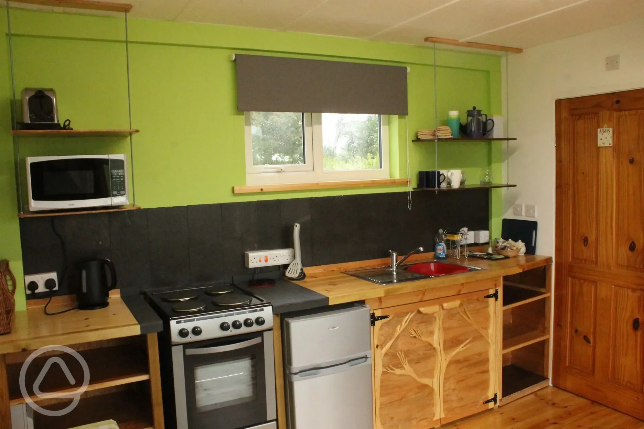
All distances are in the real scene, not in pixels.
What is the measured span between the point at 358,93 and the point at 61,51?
5.78 ft

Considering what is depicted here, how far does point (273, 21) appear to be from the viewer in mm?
3012

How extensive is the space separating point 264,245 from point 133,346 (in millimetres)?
945

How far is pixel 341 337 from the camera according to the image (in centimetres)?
282

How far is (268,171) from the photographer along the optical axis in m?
3.37

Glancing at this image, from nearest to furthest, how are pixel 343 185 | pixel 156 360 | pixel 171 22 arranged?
pixel 156 360
pixel 171 22
pixel 343 185

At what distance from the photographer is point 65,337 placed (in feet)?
7.32

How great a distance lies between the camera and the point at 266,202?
3.28 metres

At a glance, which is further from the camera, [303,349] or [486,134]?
[486,134]

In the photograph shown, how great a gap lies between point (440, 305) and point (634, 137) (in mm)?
1601

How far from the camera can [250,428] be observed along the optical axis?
263 centimetres

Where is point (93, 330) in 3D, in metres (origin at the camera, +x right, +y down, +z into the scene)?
(-0.98, 0.50, 2.29)

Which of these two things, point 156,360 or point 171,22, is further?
point 171,22

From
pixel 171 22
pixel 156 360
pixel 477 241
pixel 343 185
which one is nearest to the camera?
pixel 156 360

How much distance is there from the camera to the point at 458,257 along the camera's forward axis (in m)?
3.86

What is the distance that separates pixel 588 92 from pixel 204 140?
2.50m

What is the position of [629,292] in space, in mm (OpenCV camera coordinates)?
(1956, 499, 3396)

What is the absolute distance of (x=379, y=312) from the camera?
298 cm

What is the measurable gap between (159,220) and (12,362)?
991mm

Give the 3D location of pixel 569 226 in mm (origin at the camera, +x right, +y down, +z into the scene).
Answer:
(1733, 86, 3736)

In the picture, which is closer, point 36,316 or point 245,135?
point 36,316

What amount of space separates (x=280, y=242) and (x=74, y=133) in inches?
52.5

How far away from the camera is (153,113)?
9.72ft
